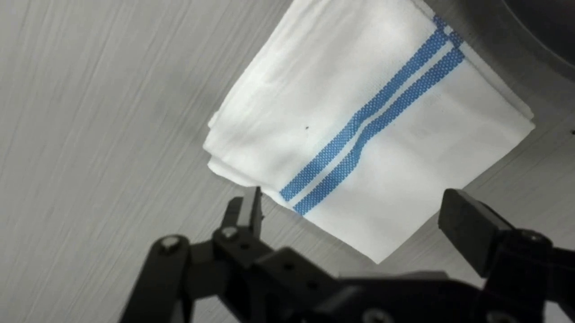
Taking depth into account, what's the distance between the spot at x=457, y=20 and the spot at x=366, y=22? Roughly is fine. Answer: Approx. 53 mm.
Where in the image do you see the towel, and how far from the camera (in mm)? Answer: x=373, y=130, 211 mm
